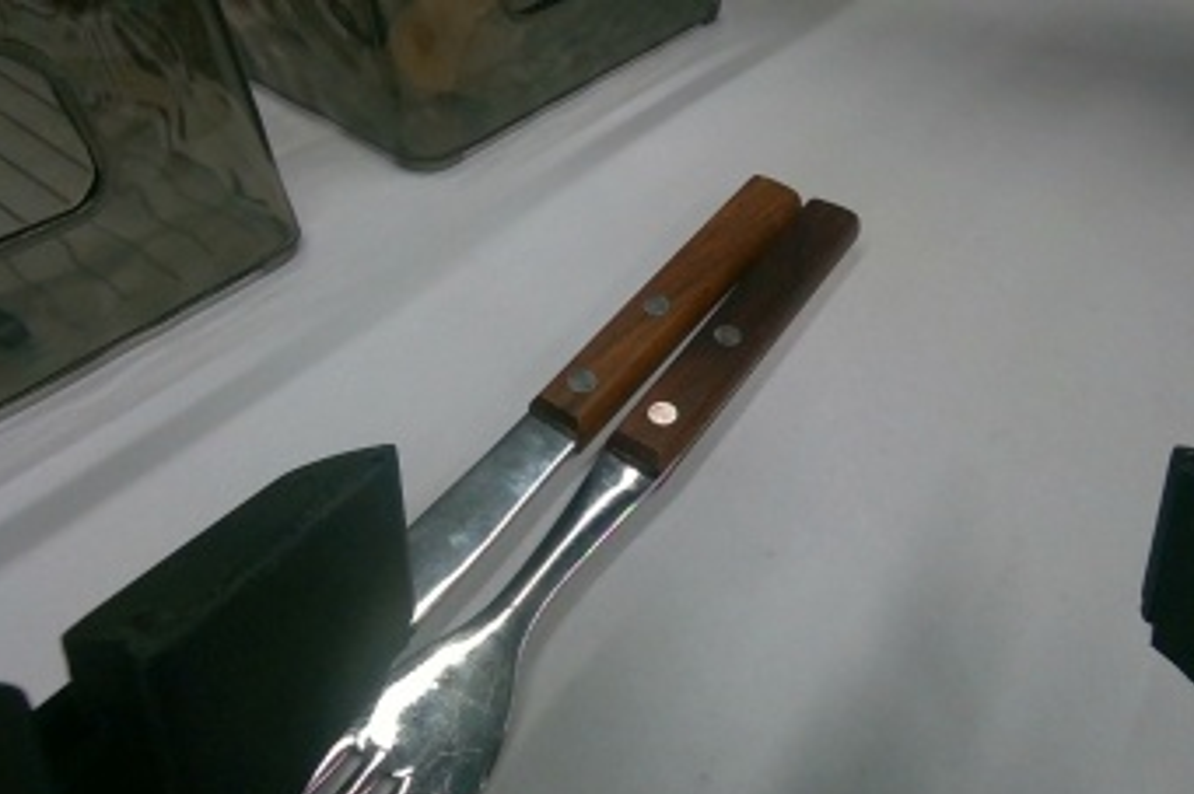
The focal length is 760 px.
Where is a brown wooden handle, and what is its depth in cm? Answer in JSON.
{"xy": [579, 400], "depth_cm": 14.9}
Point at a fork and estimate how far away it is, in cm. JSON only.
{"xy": [404, 771], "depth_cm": 11.1}
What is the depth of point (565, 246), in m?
0.19
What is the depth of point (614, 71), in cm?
25.4
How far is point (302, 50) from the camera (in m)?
0.20
